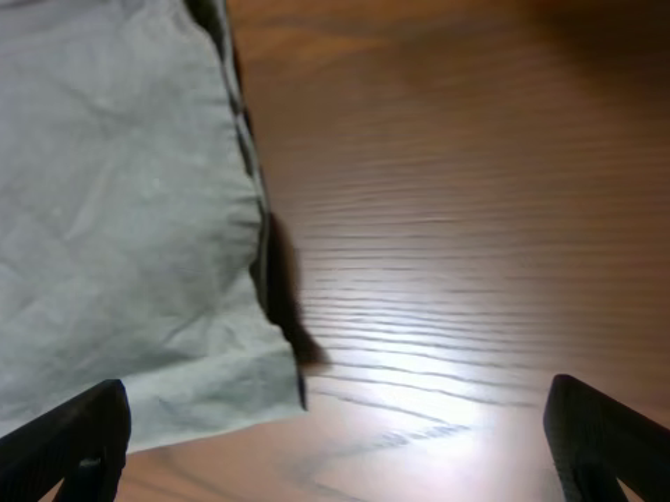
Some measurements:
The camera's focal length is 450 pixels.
Estimate the distance from the camera to the spot at [521, 48]. I need it in centimetres. Round it. -> 17 cm from the camera.
What's the length of the vector from the spot at [116, 332] to the spot at [612, 430] (centimetres)? Round it. -> Approximately 27 cm.
What's the length of the vector from the spot at [521, 48] to the spot at [226, 357] (centimetres)? Round it. -> Roughly 21 cm in a straight line.
